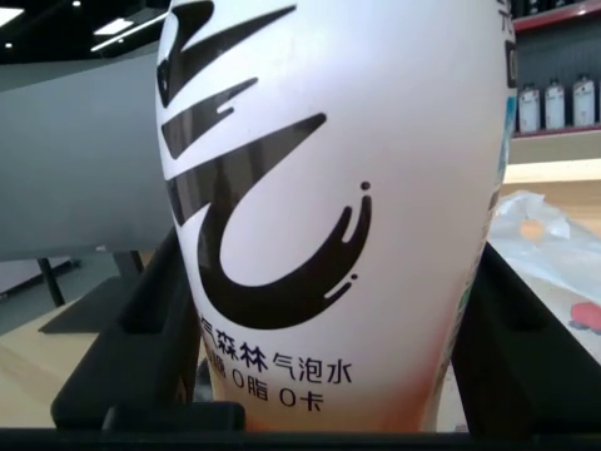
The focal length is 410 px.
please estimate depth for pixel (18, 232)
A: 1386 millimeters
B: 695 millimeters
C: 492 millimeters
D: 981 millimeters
B: 695 millimeters
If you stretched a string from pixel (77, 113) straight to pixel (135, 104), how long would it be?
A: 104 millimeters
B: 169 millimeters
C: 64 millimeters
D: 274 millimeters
A: 104 millimeters
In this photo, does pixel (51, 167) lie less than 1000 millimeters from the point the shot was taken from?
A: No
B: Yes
B: Yes
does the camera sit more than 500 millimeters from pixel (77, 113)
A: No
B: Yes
B: Yes
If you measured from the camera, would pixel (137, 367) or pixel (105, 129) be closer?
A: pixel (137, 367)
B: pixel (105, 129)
A: pixel (137, 367)
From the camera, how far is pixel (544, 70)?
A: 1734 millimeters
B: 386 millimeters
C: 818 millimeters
A: 1734 millimeters
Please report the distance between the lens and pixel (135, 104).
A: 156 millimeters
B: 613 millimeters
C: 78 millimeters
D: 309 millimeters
B: 613 millimeters
